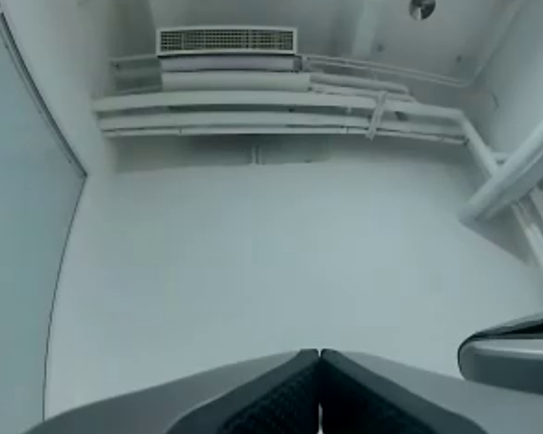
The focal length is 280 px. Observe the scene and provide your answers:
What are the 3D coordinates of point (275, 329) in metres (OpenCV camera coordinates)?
(0.011, 0.619, 1.489)

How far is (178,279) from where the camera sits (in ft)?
5.304

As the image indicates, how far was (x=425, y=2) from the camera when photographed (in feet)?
4.191

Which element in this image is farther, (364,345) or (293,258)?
(293,258)

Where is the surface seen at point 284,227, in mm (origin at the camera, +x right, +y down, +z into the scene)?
(83, 67, 1825)

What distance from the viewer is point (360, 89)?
1.808 m

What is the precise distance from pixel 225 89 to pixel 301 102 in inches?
20.15

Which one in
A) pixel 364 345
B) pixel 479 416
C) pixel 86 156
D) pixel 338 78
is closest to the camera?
pixel 479 416

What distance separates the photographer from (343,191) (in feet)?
6.522

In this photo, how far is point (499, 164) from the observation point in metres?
1.556

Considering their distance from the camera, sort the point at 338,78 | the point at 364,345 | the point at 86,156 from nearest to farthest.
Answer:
the point at 364,345 < the point at 86,156 < the point at 338,78

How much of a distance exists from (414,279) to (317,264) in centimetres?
64.4

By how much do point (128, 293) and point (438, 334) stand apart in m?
1.855

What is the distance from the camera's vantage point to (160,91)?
184.4 centimetres

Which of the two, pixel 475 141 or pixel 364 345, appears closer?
pixel 364 345

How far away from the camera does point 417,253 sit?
1730mm

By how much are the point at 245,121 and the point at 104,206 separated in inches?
44.64

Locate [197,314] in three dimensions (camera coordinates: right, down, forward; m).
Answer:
(-0.419, 0.539, 1.517)

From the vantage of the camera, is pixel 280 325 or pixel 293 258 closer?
pixel 280 325

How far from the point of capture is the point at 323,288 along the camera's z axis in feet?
5.294

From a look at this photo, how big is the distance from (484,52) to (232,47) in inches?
83.43

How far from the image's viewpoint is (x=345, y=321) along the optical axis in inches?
59.50

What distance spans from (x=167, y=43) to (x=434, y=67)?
2.151 meters
